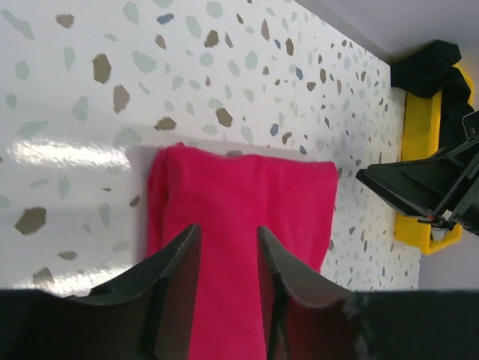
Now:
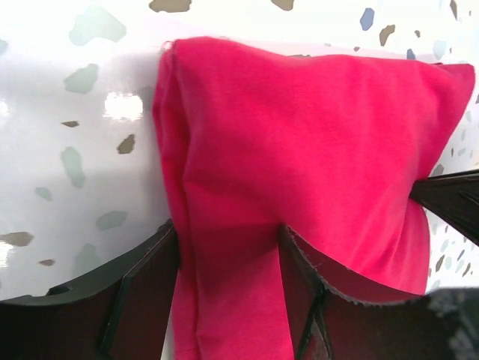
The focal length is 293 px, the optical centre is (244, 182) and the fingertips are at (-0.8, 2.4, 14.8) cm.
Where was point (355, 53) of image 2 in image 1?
[265, 150]
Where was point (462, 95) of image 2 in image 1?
[330, 179]
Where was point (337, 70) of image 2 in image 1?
[249, 163]
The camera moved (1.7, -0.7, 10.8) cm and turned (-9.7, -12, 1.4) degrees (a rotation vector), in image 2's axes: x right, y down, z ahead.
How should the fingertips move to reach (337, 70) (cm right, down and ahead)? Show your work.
In image 1: (249, 163)
Lens distortion: small
Without the rotation = (249, 163) rotated by (9.7, 12, -1.4) degrees = (312, 110)
Parallax in y = 110 - 70 = 40 px
Pixels from centre = 110 - 182 = -72 px
Depth = (focal length × move down - pixels from centre × move ahead) / parallax = (293 × (-0.7) - (-72) × 10.8) / 40 = (-205.1 - (-777.6)) / 40 = 572.5 / 40 = 14.3 cm
Right of the camera = (x - centre x) × depth / focal length = (337 - 244) × 14.3 / 293 = 4.5 cm
Down from the camera = (y - centre y) × depth / focal length = (70 - 182) × 14.3 / 293 = -5.5 cm
From the fingertips = (right, down, depth) - fingertips = (4.5, -5.5, 14.3) - (-0.8, 2.4, 14.8) = (5.3, -7.9, -0.5) cm
Would closing now pinch that exact spot? no
